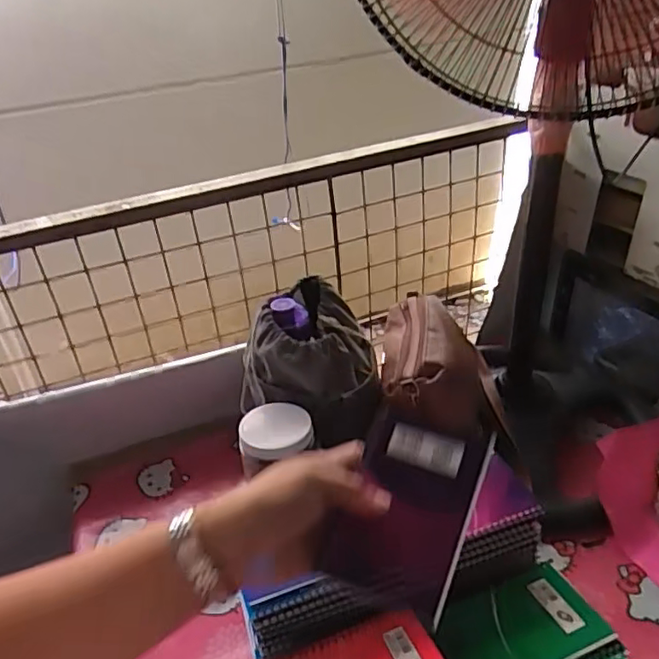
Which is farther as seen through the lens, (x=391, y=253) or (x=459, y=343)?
(x=391, y=253)

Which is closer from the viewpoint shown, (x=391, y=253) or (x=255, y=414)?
(x=255, y=414)

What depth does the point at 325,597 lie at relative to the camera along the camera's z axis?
46.7 cm

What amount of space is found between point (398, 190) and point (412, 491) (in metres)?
0.694

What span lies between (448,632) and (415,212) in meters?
0.704

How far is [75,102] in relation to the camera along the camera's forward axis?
2102mm

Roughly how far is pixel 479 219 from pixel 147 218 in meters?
0.589

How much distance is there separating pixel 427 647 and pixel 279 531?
0.605ft

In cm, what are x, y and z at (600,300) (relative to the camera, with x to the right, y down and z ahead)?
(59.5, -6.2, 131.8)

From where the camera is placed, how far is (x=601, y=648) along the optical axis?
17.79 inches

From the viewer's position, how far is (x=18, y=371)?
852mm

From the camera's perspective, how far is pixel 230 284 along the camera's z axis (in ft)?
3.089

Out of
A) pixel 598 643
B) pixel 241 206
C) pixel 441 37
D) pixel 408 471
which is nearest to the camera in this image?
pixel 408 471

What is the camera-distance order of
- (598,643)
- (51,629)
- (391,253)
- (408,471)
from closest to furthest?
(51,629), (408,471), (598,643), (391,253)

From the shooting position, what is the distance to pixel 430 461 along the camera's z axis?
40.7 cm

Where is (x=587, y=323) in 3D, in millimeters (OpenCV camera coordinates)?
(571, -11, 1322)

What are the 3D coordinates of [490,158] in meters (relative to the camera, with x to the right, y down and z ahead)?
(0.276, -0.293, 1.041)

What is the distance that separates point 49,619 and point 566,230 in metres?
1.032

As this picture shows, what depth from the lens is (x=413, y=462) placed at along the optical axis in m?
0.410

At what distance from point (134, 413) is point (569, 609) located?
69.5 cm

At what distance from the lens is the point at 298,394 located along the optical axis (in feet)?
2.640

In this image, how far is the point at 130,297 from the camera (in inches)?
34.61

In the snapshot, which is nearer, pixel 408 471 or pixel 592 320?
pixel 408 471
